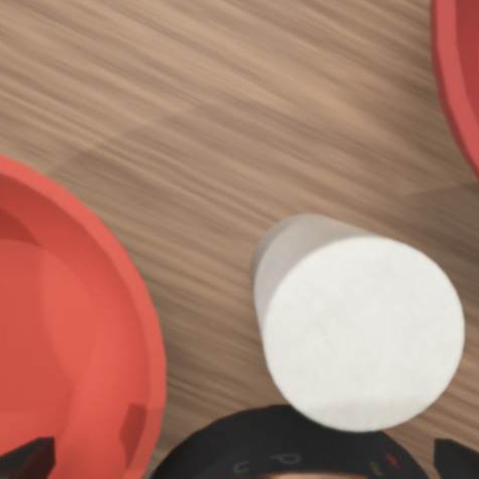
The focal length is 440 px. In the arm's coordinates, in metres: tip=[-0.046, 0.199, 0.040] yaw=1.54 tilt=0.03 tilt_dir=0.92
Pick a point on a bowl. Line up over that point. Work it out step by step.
Bowl: at (23, 323)
Where the gripper would land: (240, 388)
Gap right in the picture ~ -0.054 m
Gap up in the picture ~ 0.018 m
Picture right, in the arm's axes = (cos(yaw), sin(yaw)) = (cos(1.54), sin(1.54)) = (0.031, 1.000)
Picture up, in the arm's axes = (-sin(yaw), cos(yaw)) = (-1.000, 0.031)
Move = gap right * picture right + gap up * picture up = -0.054 * (0.031, 1.000) + 0.018 * (-1.000, 0.031) = (-0.020, -0.053) m
New position = tip + move = (-0.046, 0.199) + (-0.020, -0.053) = (-0.066, 0.146) m
Distance to move = sqrt((-0.020)**2 + (-0.053)**2) = 0.057 m
Already lined up (within 0.02 m)? 0.057 >= 0.02, so no
